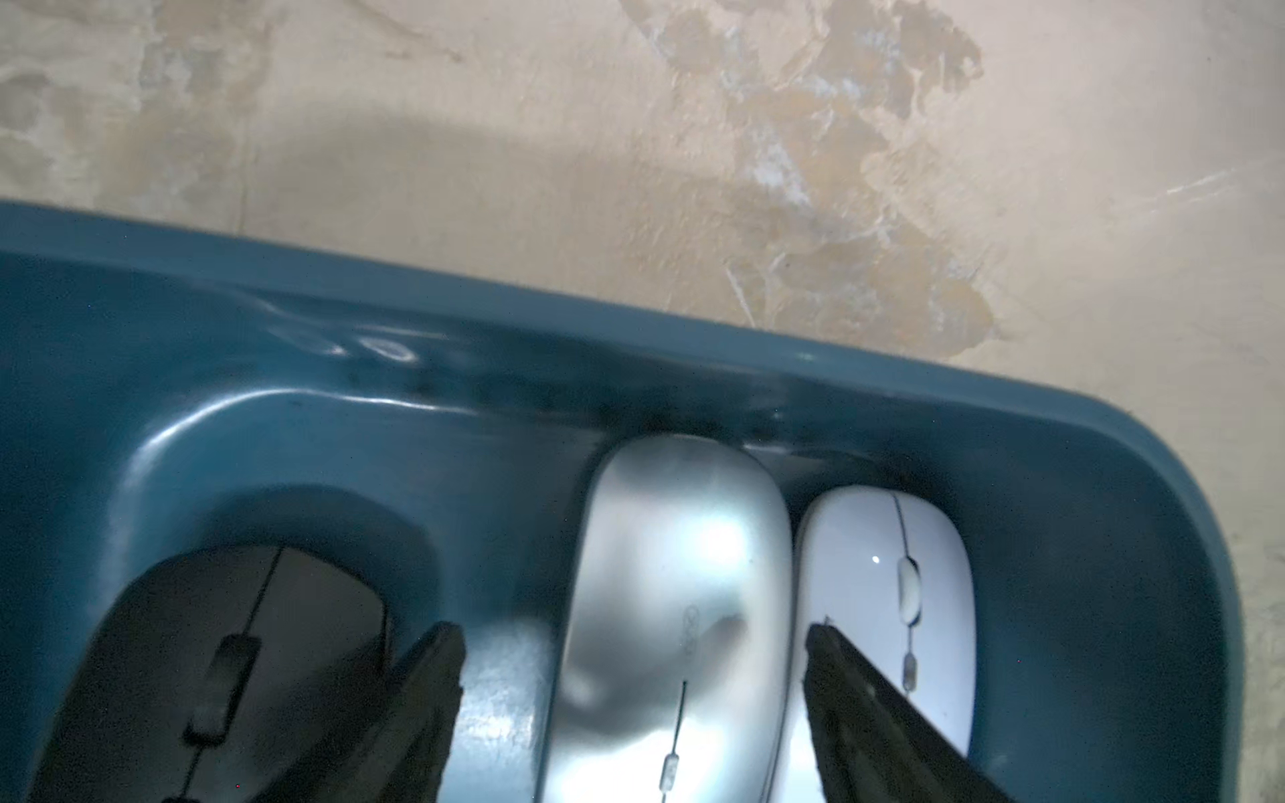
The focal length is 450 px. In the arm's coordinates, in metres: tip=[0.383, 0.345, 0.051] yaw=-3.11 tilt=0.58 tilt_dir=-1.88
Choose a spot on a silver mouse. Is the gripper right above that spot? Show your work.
Silver mouse: at (675, 648)
Spot straight below the gripper: (632, 643)
Gap right in the image ≈ 0.010 m
Gap up in the image ≈ -0.002 m
Image right, in the arm's axes = (cos(yaw), sin(yaw)) = (cos(-3.11), sin(-3.11)) = (-1.000, -0.032)
Image up, in the arm's axes = (-sin(yaw), cos(yaw)) = (0.032, -1.000)
Move = gap right * image right + gap up * image up = 0.010 * (-1.000, -0.032) + (-0.002) * (0.032, -1.000) = (-0.010, 0.002) m
New position = tip + move = (0.383, 0.345) + (-0.010, 0.002) = (0.373, 0.347) m
Distance to move = sqrt((-0.010)^2 + 0.002^2) = 0.010 m
Lined up (within 0.02 m)? 0.010 < 0.02, so yes
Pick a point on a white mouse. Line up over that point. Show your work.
White mouse: at (885, 575)
Spot straight below the gripper: (632, 643)
Gap right in the image ≈ 0.069 m
Gap up in the image ≈ 0.009 m
Image right, in the arm's axes = (cos(yaw), sin(yaw)) = (cos(-3.11), sin(-3.11)) = (-1.000, -0.032)
Image up, in the arm's axes = (-sin(yaw), cos(yaw)) = (0.032, -1.000)
Move = gap right * image right + gap up * image up = 0.069 * (-1.000, -0.032) + 0.009 * (0.032, -1.000) = (-0.069, -0.011) m
New position = tip + move = (0.383, 0.345) + (-0.069, -0.011) = (0.314, 0.334) m
Distance to move = sqrt((-0.069)^2 + (-0.011)^2) = 0.070 m
Lined up before moving (within 0.02 m)? 0.070 >= 0.02, so no
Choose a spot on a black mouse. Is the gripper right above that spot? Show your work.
Black mouse: at (238, 654)
Spot straight below the gripper: (632, 643)
Gap right in the image ≈ -0.078 m
Gap up in the image ≈ 0.002 m
Image right, in the arm's axes = (cos(yaw), sin(yaw)) = (cos(-3.11), sin(-3.11)) = (-1.000, -0.032)
Image up, in the arm's axes = (-sin(yaw), cos(yaw)) = (0.032, -1.000)
Move = gap right * image right + gap up * image up = -0.078 * (-1.000, -0.032) + 0.002 * (0.032, -1.000) = (0.078, 0.000) m
New position = tip + move = (0.383, 0.345) + (0.078, 0.000) = (0.461, 0.345) m
Distance to move = sqrt(0.078^2 + 0.000^2) = 0.078 m
Lined up (within 0.02 m)? 0.078 >= 0.02, so no
